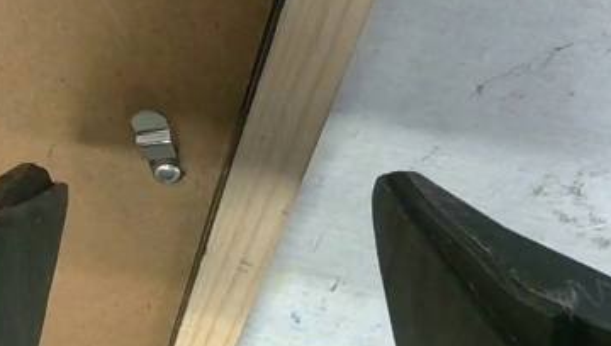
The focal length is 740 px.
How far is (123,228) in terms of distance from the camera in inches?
6.98

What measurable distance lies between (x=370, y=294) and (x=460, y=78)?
69 mm

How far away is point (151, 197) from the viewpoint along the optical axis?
6.73 inches

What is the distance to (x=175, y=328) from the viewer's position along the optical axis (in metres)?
0.197

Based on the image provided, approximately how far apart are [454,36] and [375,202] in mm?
38

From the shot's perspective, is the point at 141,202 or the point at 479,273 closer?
the point at 479,273

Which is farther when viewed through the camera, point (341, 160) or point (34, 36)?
point (341, 160)

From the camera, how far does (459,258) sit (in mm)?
102

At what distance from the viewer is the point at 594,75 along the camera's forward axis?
0.160 metres

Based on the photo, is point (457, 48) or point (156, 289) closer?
point (457, 48)

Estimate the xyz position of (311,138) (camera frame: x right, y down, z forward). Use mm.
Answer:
(1, -7, 147)

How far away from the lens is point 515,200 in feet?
0.599

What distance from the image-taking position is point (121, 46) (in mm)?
145

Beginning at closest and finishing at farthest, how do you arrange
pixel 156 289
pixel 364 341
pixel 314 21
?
pixel 314 21 → pixel 156 289 → pixel 364 341

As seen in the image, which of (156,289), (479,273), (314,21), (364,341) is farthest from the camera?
(364,341)

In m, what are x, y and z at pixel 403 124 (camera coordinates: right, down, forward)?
(0.021, -0.011, 0.168)

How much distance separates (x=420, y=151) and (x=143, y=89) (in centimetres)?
6.5

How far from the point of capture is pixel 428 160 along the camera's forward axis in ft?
0.573

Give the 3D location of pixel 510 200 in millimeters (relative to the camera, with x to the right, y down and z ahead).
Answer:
(48, 6, 182)

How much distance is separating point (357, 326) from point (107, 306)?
0.068 metres

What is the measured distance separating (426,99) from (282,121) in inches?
1.45

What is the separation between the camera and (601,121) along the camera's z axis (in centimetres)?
16.8

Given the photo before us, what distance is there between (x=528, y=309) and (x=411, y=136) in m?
0.092
